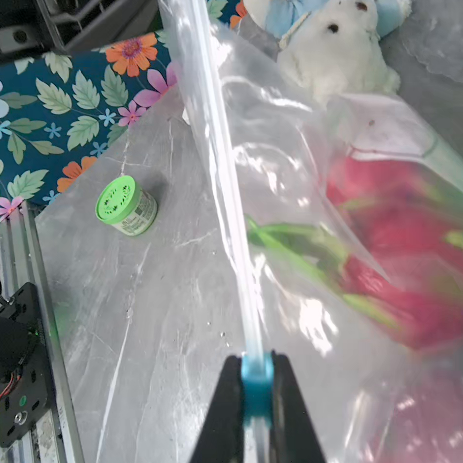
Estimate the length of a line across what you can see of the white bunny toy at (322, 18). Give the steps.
Real size ≈ 20.2 cm
Opposite edges: (249, 14), (401, 23)
Size in the image = √((401 − 249)² + (23 − 14)²) = 152 px
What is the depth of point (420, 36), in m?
0.43
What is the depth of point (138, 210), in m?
0.45
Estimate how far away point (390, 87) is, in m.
0.39
